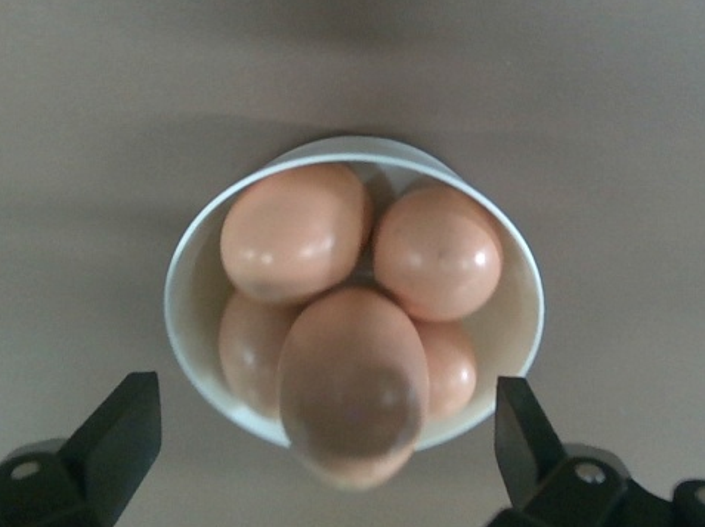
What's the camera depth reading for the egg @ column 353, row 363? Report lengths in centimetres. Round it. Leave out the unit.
15

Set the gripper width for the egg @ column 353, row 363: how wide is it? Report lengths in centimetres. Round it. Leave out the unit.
4

